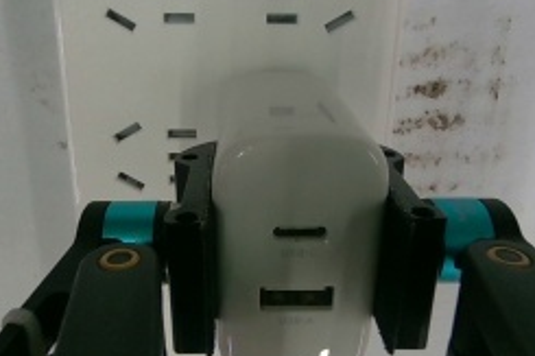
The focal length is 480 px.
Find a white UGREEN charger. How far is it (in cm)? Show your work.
Pixel: (302, 180)
Edges: (219, 217), (378, 234)
Apparent size = √((378 - 219)² + (234 - 217)²) = 160 px
Real size ≈ 2.8 cm
Depth = focal length · real size / apparent size = 480 · 2.8 / 160 = 8.4 cm
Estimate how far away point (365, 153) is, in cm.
7.9
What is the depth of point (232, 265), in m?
0.086
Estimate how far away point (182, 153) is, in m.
0.125
